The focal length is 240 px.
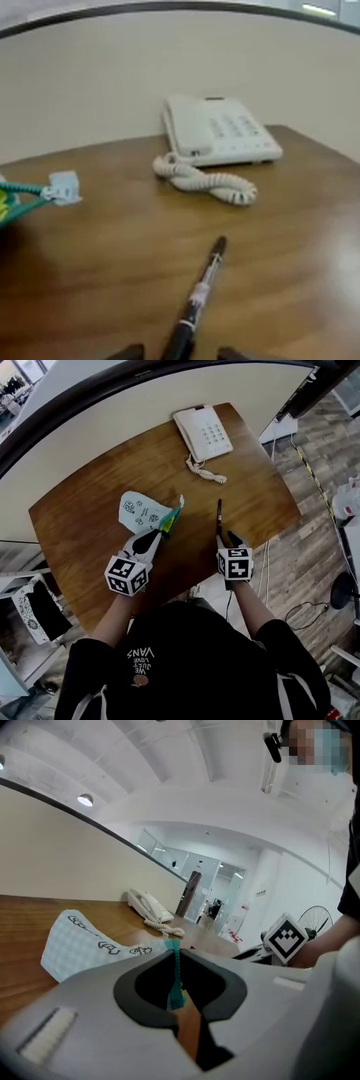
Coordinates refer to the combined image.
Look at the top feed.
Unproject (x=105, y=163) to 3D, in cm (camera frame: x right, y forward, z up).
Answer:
(-12.7, 40.9, 3.1)

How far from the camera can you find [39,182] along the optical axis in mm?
365

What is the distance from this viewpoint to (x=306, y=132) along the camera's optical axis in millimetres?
614

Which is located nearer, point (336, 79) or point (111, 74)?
point (111, 74)

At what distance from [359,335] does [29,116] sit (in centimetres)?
60.5

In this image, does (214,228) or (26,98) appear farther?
(26,98)

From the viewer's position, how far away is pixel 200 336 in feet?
0.41

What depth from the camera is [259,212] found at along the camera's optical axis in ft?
0.81

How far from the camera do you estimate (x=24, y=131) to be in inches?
18.74

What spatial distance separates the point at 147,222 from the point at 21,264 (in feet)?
0.42

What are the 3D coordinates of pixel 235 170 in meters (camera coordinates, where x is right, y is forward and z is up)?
(0.078, 0.341, 0.014)

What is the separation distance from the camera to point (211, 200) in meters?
0.28

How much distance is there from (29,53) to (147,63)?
0.767ft

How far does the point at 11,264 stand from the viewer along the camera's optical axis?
0.19m

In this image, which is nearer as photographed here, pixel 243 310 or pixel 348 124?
pixel 243 310

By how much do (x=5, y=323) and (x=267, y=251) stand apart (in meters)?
0.22

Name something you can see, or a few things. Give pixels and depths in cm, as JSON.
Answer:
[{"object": "black pen", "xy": [195, 312], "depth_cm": 13.5}]

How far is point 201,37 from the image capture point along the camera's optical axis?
1.583ft
